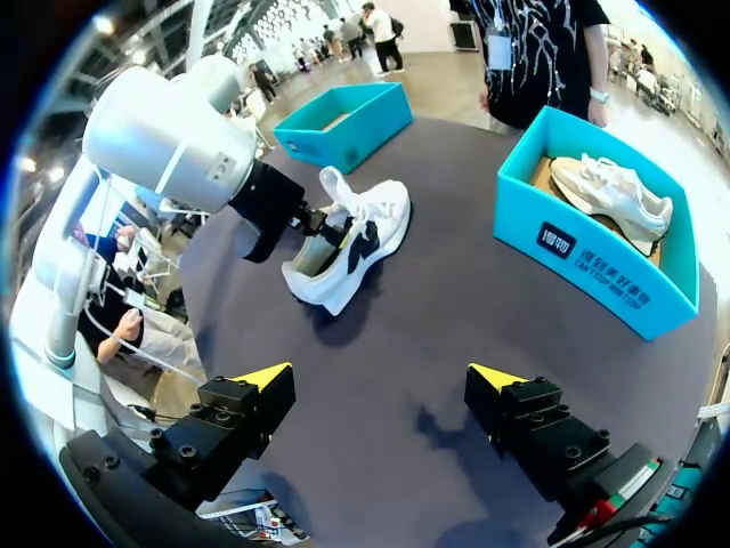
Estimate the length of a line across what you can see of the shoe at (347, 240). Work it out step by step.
True size ≈ 20.8 cm
Edges: (320, 304), (368, 191)
Size in the image = √((368 - 320)² + (304 - 191)²) = 123 px
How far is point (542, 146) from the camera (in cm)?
37.3
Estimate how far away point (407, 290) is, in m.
0.394
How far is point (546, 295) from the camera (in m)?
0.312
